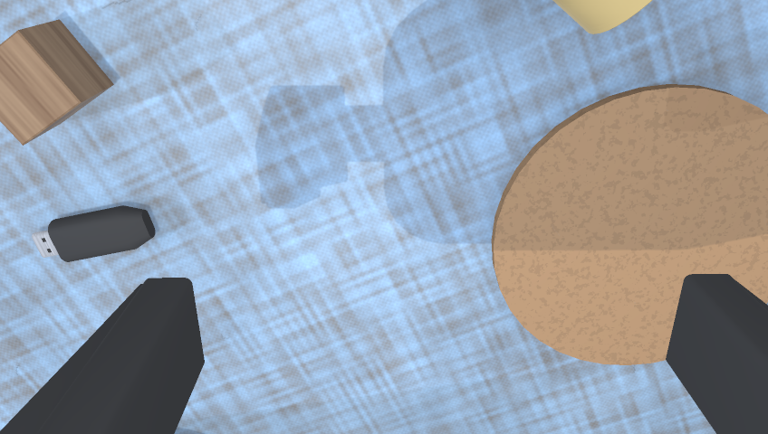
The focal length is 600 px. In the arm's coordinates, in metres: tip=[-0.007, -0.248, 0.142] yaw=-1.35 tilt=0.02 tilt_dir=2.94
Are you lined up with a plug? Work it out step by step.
Plug: at (95, 233)
Spot straight below the gripper: (419, 187)
Error right in the image ≈ -0.094 m
Error up in the image ≈ -0.012 m
Image right, in the arm's axes = (cos(yaw), sin(yaw)) = (cos(-1.35), sin(-1.35)) = (0.219, -0.976)
Image up, in the arm's axes = (-sin(yaw), cos(yaw)) = (0.976, 0.219)
Move = error right × image right + error up × image up = -0.094 × (0.219, -0.976) + (-0.012) × (0.976, 0.219) = (-0.032, 0.089) m
New position = tip + move = (-0.007, -0.248) + (-0.032, 0.089) = (-0.039, -0.159) m
Length of the move = √((-0.032)² + 0.089²) = 0.095 m
Lined up (within 0.02 m)? 0.095 ≥ 0.02, so no
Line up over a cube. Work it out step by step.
Cube: at (45, 80)
Spot straight below the gripper: (419, 187)
Error right in the image ≈ -0.090 m
Error up in the image ≈ 0.036 m
Image right, in the arm's axes = (cos(yaw), sin(yaw)) = (cos(-1.35), sin(-1.35)) = (0.219, -0.976)
Image up, in the arm's axes = (-sin(yaw), cos(yaw)) = (0.976, 0.219)
Move = error right × image right + error up × image up = -0.090 × (0.219, -0.976) + 0.036 × (0.976, 0.219) = (0.015, 0.096) m
New position = tip + move = (-0.007, -0.248) + (0.015, 0.096) = (0.008, -0.152) m
Length of the move = √(0.015² + 0.096²) = 0.097 m
Lined up to begin with (within 0.02 m)? 0.097 ≥ 0.02, so no
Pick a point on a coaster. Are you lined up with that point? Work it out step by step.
Coaster: at (633, 219)
Spot straight below the gripper: (419, 187)
Error right in the image ≈ 0.063 m
Error up in the image ≈ -0.009 m
Image right, in the arm's axes = (cos(yaw), sin(yaw)) = (cos(-1.35), sin(-1.35)) = (0.219, -0.976)
Image up, in the arm's axes = (-sin(yaw), cos(yaw)) = (0.976, 0.219)
Move = error right × image right + error up × image up = 0.063 × (0.219, -0.976) + (-0.009) × (0.976, 0.219) = (0.005, -0.063) m
New position = tip + move = (-0.007, -0.248) + (0.005, -0.063) = (-0.002, -0.311) m
Length of the move = √(0.005² + (-0.063)²) = 0.063 m
Lined up (within 0.02 m)? 0.063 ≥ 0.02, so no
